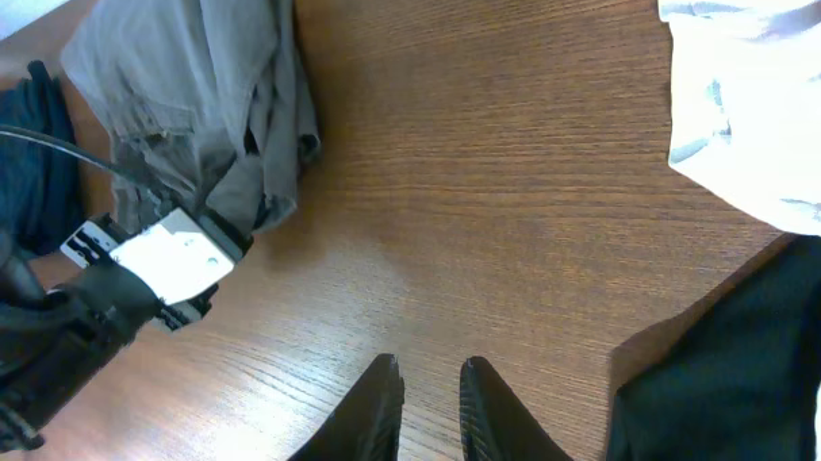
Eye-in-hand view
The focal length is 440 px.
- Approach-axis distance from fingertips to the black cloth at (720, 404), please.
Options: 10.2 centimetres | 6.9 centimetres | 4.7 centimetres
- 6.9 centimetres
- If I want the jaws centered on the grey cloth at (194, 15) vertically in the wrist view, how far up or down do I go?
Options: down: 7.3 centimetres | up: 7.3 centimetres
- up: 7.3 centimetres
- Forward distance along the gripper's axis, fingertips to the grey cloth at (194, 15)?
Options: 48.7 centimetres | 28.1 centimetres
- 28.1 centimetres
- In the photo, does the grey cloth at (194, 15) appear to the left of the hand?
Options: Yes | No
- Yes
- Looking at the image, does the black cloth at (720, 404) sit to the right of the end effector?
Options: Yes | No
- Yes
